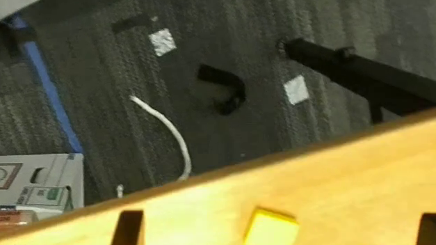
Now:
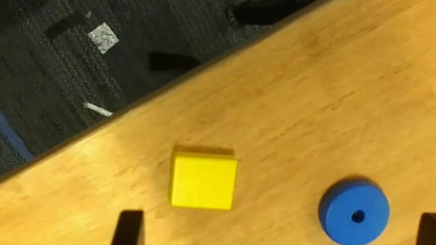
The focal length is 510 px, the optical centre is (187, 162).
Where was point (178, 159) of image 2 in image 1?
[258, 215]
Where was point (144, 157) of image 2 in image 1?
[233, 206]
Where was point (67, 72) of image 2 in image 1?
[123, 65]
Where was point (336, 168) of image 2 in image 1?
[364, 242]
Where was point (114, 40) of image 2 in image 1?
[171, 45]
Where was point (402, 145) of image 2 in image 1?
[415, 237]
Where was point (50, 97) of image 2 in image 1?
[102, 84]
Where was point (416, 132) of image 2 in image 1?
hidden
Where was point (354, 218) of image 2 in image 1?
out of view
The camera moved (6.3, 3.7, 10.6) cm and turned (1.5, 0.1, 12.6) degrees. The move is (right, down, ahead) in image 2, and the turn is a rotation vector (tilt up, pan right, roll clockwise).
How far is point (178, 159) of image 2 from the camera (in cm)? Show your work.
In image 1: (258, 215)
Lens distortion: small
With the camera's turn undone = (258, 215) rotated by (-1.5, -0.1, -12.6) degrees = (269, 212)
Disparity in x = 269 - 178 = 91 px
Pixels from centre = 269 - 187 = 82 px
Depth = (focal length · move right - pixels from centre · move ahead) / disparity = (510 · 6.3 - 82 · 10.6) / 91 = (3213 - 869.2) / 91 = 2343.8 / 91 = 25.8 cm
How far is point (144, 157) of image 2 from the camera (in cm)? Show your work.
In image 1: (233, 206)
Lens distortion: small
With the camera's turn undone = (233, 206) rotated by (-1.5, -0.1, -12.6) degrees = (242, 208)
Disparity in x = 242 - 144 = 98 px
Pixels from centre = 242 - 187 = 55 px
Depth = (focal length · move right - pixels from centre · move ahead) / disparity = (510 · 6.3 - 55 · 10.6) / 98 = (3213 - 583) / 98 = 2630 / 98 = 26.8 cm
